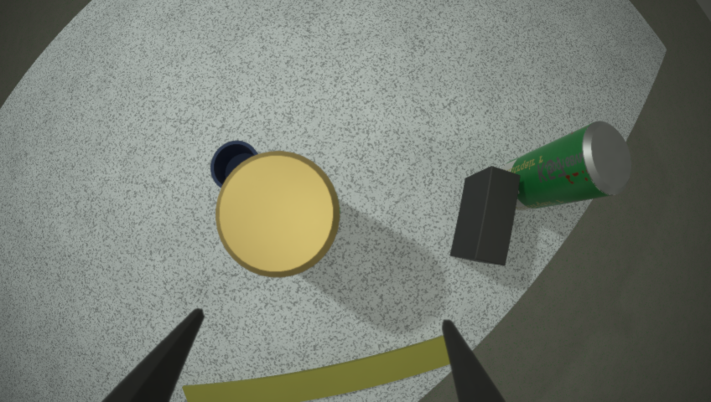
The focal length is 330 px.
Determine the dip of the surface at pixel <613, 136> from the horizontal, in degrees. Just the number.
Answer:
0
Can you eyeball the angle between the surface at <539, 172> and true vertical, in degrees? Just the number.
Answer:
0
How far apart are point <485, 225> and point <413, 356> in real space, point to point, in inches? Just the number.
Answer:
5
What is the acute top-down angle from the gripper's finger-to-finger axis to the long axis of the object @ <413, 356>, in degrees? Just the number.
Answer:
15
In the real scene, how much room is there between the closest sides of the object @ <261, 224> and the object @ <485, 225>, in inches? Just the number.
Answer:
4
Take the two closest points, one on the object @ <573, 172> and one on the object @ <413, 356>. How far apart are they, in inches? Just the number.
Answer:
5
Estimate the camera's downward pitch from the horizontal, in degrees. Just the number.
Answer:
82
